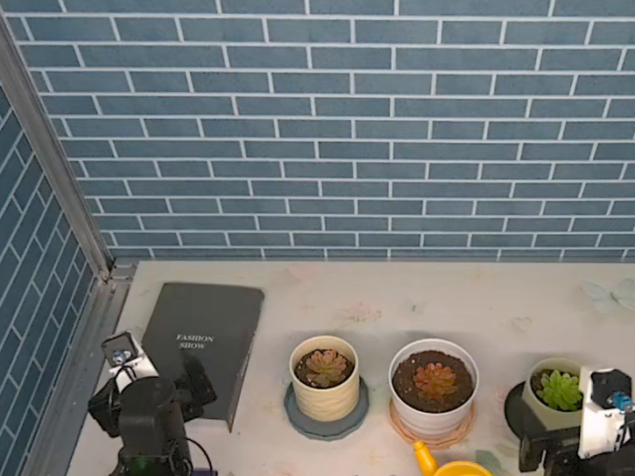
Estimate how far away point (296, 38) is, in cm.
93.5
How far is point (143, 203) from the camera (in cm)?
116.8
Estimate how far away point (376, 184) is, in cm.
114.1
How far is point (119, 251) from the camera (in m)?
1.257
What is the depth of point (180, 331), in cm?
108.2
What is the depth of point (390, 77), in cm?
97.7
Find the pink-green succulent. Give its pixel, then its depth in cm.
(320, 367), 97.1 cm
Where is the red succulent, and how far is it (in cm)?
(437, 380), 93.5 cm
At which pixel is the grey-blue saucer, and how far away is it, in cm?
(323, 430), 99.1 cm
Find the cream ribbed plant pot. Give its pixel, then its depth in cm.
(324, 368), 96.9 cm
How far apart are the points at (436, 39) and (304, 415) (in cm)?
59.2
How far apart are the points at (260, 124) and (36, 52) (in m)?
0.334
